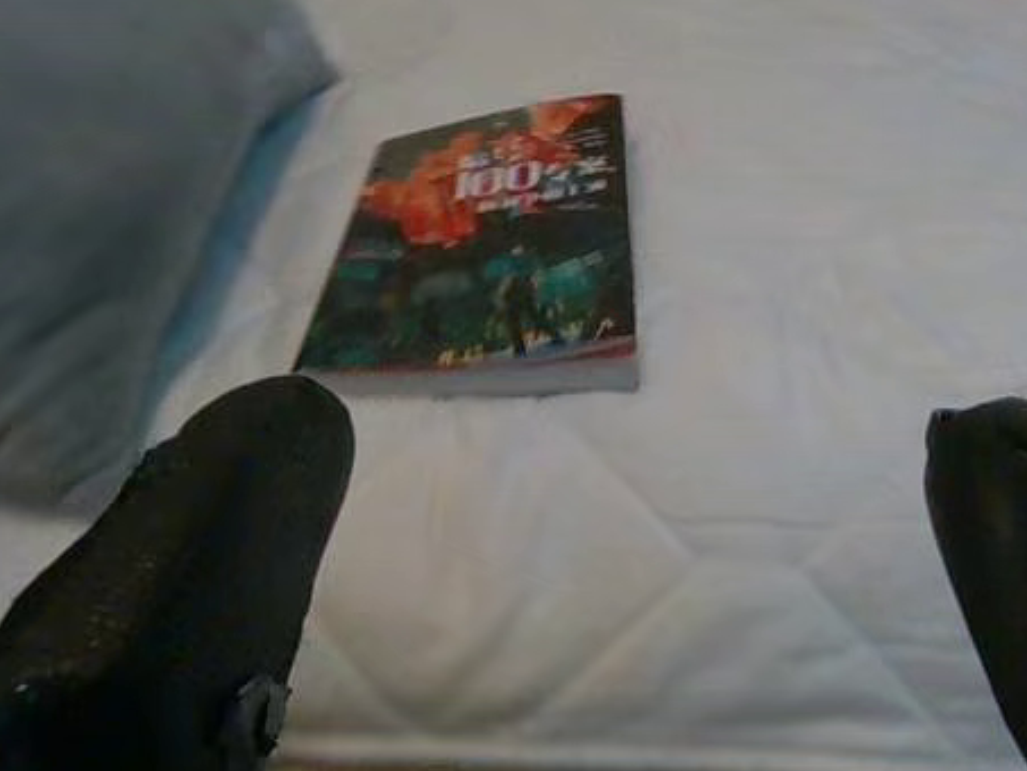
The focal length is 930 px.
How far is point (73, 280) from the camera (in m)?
0.35
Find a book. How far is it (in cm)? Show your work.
Pixel: (484, 248)
Edges: (339, 251), (632, 242)
Span in pixels = sqrt((632 - 339)**2 + (251 - 242)**2) = 293 px
Real span ~ 14.5 cm
Distance = focal length * real span / span in pixels = 930 * 14.5 / 293 = 46.0 cm
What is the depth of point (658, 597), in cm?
33.1
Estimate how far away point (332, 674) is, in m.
0.33
